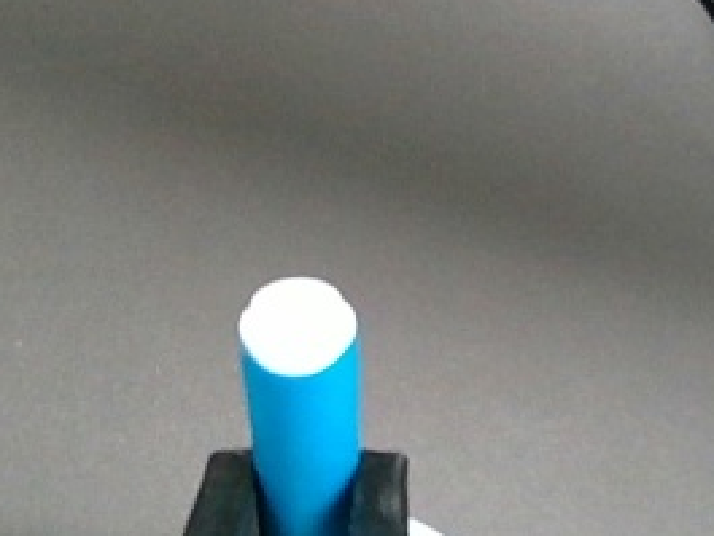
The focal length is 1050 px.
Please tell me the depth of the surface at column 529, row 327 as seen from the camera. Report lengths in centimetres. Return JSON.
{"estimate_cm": 34.9}
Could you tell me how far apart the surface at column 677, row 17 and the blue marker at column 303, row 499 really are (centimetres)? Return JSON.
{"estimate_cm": 30.9}
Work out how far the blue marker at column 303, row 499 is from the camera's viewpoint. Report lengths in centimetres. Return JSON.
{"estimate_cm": 14.7}
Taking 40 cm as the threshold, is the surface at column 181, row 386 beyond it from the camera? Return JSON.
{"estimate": false}
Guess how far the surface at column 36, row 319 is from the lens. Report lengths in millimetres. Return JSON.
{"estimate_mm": 307}
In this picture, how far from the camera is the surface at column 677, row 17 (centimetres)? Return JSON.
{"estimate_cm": 39.6}
